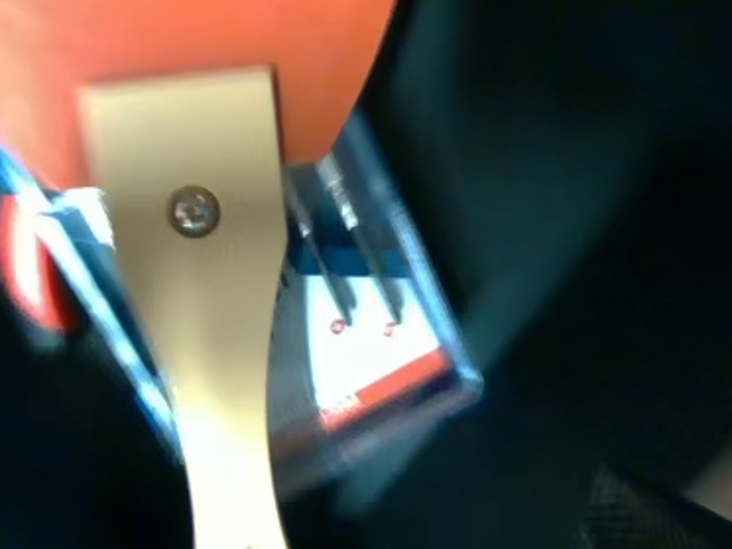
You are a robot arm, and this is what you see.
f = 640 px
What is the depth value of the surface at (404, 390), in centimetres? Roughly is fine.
The depth is 16 centimetres.
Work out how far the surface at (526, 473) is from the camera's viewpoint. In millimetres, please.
About 155 millimetres from the camera.
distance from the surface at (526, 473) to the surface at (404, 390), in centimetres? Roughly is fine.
About 3 centimetres, straight-line.
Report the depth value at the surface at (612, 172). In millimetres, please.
187 millimetres.
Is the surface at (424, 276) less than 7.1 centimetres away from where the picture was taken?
No.
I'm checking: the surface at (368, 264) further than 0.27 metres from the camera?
No.
